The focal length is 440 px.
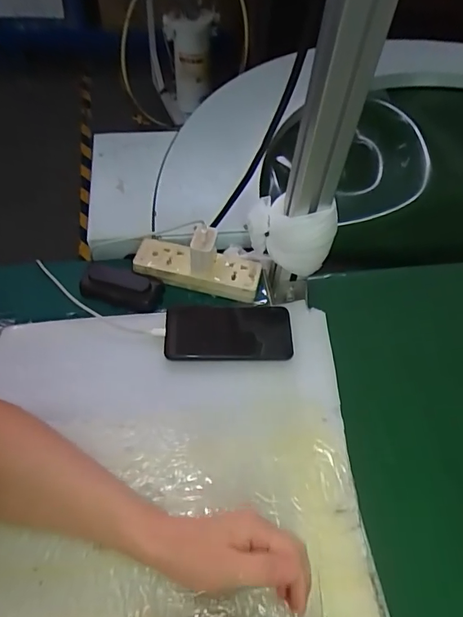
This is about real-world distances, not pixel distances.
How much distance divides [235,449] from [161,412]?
94 millimetres

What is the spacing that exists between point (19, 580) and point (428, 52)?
1.22 metres

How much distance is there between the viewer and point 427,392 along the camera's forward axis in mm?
715

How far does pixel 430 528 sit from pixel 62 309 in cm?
65.2

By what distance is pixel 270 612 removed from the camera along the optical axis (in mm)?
399

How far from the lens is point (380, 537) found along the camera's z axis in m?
0.72

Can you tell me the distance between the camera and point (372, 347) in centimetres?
72.0

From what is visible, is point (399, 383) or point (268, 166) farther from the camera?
point (268, 166)

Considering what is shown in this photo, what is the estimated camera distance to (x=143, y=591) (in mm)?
402

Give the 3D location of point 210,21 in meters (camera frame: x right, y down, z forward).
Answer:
(-0.092, -1.286, 1.975)

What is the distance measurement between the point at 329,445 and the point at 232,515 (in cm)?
15.4

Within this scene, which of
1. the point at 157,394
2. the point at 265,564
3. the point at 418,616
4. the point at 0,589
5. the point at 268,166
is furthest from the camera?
the point at 268,166

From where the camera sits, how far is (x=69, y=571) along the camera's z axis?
41.0 centimetres

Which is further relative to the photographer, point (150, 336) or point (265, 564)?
point (150, 336)

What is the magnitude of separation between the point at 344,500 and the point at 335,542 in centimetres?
4.0

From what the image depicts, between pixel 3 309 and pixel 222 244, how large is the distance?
310 mm

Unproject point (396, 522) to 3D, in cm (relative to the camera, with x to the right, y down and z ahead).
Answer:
(27.0, 35.0, 72.3)

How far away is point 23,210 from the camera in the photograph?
1961mm

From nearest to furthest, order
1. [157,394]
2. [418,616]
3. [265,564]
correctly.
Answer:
1. [265,564]
2. [157,394]
3. [418,616]

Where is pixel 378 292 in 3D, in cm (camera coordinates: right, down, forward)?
(22.6, -2.5, 68.0)

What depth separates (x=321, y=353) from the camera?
0.54m

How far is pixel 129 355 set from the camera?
533 mm

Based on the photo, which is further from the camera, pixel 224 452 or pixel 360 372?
pixel 360 372
